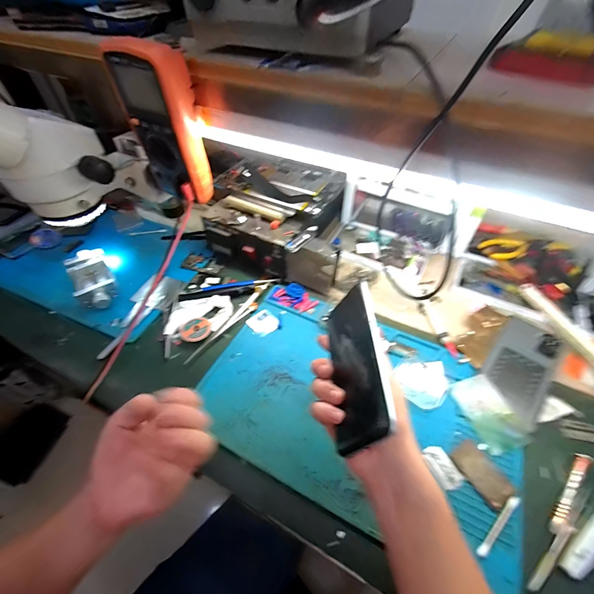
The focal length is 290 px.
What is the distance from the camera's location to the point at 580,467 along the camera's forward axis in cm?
31.8

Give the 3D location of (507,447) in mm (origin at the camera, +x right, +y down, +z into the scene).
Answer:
(241, 172, 335)

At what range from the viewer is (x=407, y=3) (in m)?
0.397

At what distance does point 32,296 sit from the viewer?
490 millimetres

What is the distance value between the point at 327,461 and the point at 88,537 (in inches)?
8.96

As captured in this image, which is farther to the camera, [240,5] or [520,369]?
[520,369]

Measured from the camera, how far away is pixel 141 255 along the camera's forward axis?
56.1cm

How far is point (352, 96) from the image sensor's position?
10.31 inches

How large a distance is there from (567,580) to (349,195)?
0.565 metres

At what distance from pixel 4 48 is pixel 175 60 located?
40.0 cm

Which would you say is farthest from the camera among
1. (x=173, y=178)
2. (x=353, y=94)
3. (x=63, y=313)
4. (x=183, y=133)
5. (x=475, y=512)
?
(x=63, y=313)

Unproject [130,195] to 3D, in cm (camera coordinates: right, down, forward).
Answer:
(-39.1, -23.7, 68.6)

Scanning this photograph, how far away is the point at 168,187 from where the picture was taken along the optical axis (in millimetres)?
440

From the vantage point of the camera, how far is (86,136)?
387 mm

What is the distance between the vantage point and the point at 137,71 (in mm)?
311

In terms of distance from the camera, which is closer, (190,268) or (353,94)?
(353,94)

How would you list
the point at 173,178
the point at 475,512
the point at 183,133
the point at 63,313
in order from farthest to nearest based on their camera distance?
the point at 63,313 → the point at 173,178 → the point at 183,133 → the point at 475,512

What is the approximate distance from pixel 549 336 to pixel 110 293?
2.200 feet

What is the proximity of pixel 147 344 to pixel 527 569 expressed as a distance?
494 mm

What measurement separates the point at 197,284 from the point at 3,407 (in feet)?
3.589

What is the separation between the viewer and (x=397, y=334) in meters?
0.434

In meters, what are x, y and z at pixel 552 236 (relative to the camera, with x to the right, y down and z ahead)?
(0.451, -0.106, 0.514)
